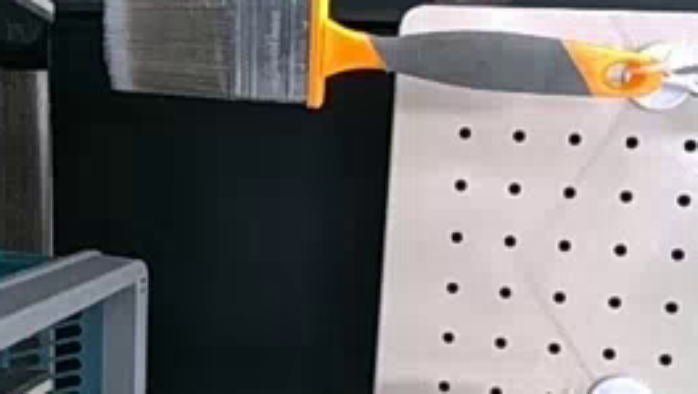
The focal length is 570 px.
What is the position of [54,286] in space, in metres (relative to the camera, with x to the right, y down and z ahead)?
(-0.116, 0.035, 0.218)

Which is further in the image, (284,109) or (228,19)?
(284,109)

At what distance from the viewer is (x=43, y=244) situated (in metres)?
0.41

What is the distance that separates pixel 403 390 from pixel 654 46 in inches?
9.22

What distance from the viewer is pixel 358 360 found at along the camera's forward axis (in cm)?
38.2

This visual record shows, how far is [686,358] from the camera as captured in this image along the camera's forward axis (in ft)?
1.07

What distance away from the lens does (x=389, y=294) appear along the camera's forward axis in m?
0.34

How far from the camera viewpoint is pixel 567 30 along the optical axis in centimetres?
31.3

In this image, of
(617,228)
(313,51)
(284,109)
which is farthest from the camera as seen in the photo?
(284,109)

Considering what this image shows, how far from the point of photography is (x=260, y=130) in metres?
0.38

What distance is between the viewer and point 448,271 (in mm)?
335

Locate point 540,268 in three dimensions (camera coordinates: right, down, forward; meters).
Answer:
(0.108, 0.040, 0.330)

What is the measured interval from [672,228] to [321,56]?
0.22 m

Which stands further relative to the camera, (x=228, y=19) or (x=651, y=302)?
(x=651, y=302)

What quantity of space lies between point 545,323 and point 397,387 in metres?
0.09

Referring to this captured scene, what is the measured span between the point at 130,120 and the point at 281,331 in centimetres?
17.9

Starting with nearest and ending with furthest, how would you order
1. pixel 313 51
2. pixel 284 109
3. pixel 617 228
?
pixel 313 51 → pixel 617 228 → pixel 284 109

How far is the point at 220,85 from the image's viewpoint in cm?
25.3

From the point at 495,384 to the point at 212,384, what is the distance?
188mm

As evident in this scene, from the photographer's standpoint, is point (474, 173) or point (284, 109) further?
point (284, 109)

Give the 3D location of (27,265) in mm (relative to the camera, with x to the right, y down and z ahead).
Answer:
(-161, 35, 276)

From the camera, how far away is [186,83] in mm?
254

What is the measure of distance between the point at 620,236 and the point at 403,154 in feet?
0.42
